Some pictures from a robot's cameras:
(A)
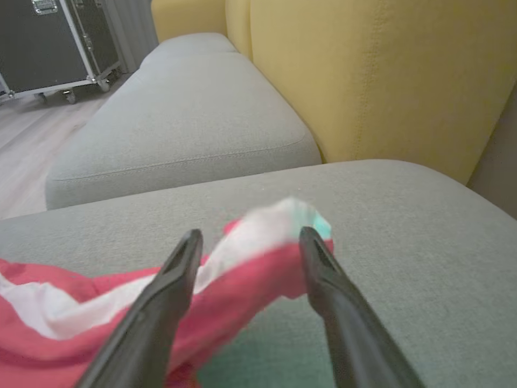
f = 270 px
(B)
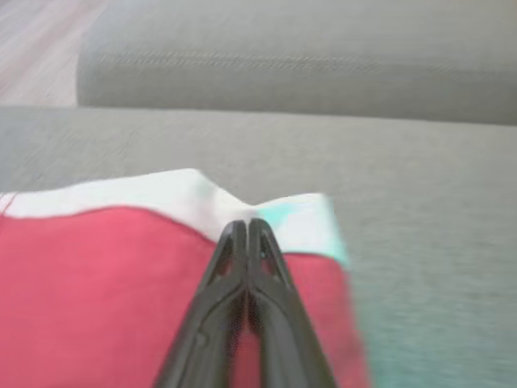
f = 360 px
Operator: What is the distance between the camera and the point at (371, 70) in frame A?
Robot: about 42.9 cm
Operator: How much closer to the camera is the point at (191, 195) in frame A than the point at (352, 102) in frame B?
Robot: 5.2 cm
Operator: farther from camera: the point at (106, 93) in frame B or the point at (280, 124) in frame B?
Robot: the point at (106, 93) in frame B
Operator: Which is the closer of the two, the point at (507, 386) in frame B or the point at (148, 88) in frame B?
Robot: the point at (507, 386) in frame B
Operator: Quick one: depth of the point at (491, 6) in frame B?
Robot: about 41.7 cm
